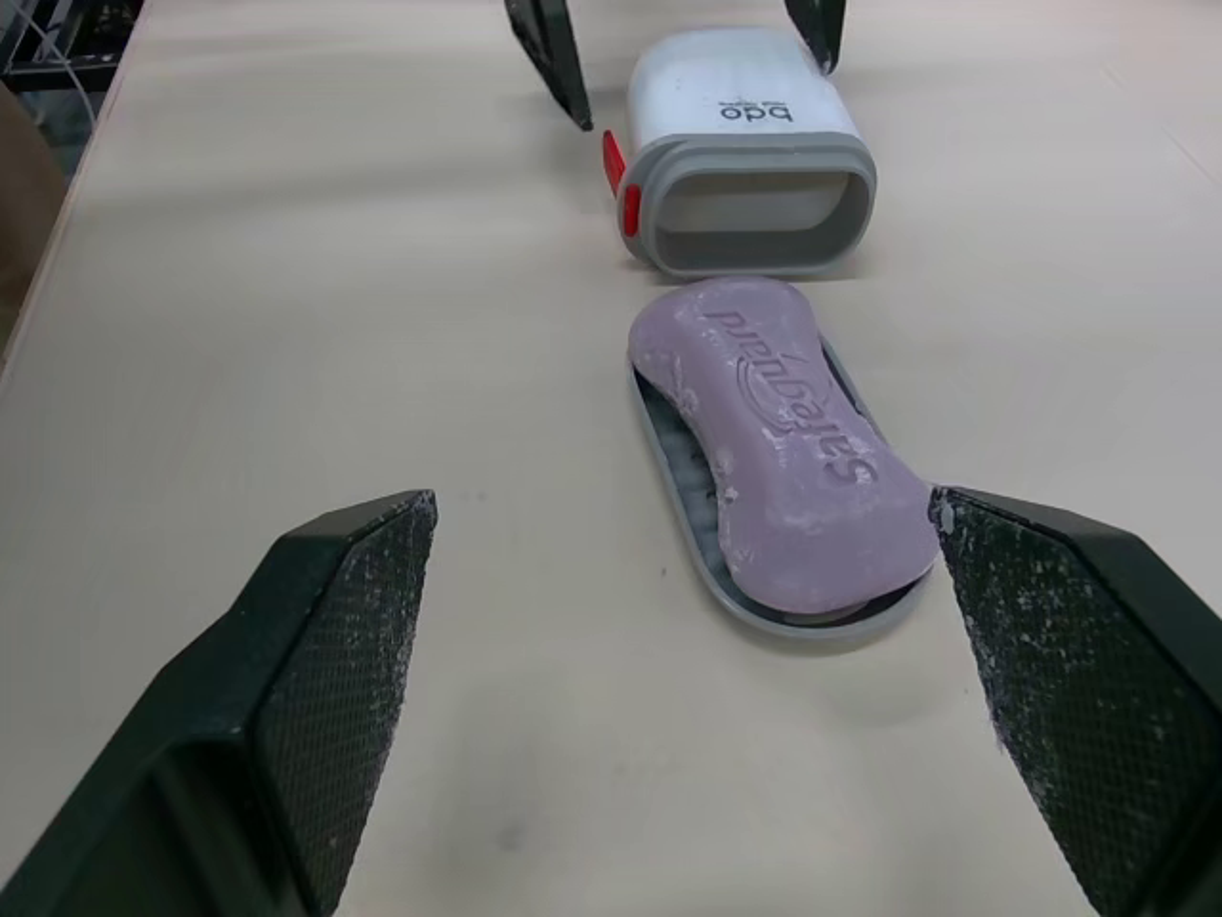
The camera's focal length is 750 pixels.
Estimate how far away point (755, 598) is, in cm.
15.6
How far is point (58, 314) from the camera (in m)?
0.219
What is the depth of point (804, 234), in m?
0.233
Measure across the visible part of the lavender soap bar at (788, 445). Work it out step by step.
Actual size: about 8.6 cm
Opposite edges: (711, 282), (864, 603)
Size in pixels = sqrt((864 - 711)^2 + (603 - 282)^2) = 356 px
